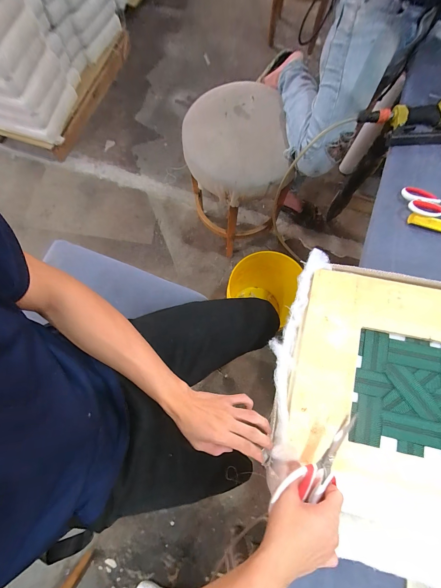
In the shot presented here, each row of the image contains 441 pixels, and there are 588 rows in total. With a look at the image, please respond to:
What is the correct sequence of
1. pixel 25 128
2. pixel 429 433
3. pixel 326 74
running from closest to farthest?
pixel 429 433, pixel 326 74, pixel 25 128

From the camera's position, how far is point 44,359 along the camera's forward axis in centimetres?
29.5

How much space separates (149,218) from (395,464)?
1.555 m

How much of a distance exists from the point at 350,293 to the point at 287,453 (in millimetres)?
312

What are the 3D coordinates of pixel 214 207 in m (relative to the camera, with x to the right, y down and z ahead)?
(-0.040, -0.523, 1.600)

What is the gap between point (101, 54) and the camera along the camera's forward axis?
1.881 m

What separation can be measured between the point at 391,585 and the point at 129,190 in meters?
1.903

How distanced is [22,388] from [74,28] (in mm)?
2193

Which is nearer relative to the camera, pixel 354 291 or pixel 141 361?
pixel 141 361

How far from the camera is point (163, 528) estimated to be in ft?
3.301

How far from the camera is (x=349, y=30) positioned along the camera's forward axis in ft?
2.413

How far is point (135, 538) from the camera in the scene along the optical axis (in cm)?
97.4

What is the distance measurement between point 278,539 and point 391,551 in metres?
0.222

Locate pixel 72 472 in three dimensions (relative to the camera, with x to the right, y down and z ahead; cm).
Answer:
(-18.9, 23.1, 28.7)

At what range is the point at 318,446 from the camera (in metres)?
0.383

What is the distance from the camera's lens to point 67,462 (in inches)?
10.97

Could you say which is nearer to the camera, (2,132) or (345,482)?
(345,482)

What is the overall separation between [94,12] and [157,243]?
145.6 centimetres

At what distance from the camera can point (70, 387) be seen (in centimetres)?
32.3

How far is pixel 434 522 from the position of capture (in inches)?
13.62

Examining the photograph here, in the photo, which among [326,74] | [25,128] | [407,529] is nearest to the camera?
[407,529]

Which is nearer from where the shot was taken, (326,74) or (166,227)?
(326,74)

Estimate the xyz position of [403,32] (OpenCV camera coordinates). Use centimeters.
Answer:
(50.4, -71.0, 75.9)
